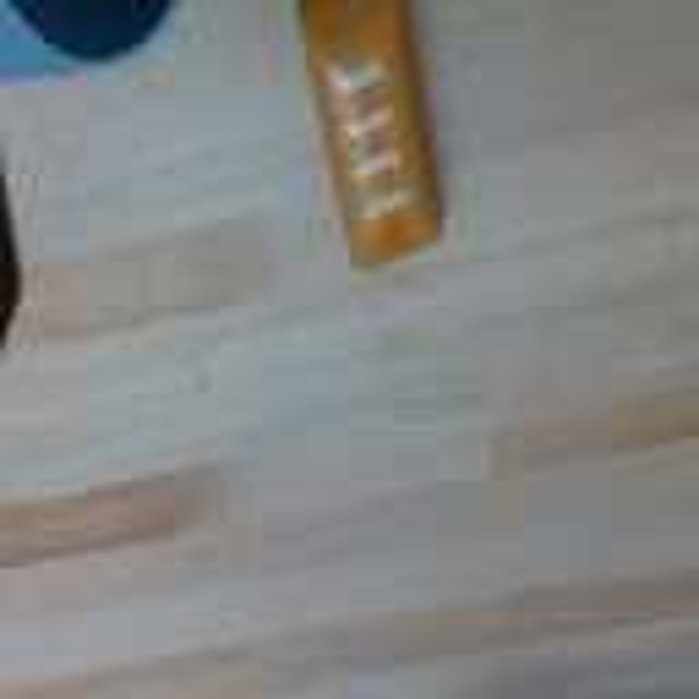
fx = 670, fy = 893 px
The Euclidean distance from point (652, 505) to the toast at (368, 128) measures 256 mm.
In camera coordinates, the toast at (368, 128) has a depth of 307 mm.
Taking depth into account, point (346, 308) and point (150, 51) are 135 mm apart.
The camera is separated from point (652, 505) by 419 mm.
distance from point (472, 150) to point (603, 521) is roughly 203 mm
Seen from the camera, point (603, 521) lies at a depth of 423 mm.
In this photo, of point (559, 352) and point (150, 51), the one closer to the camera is point (150, 51).
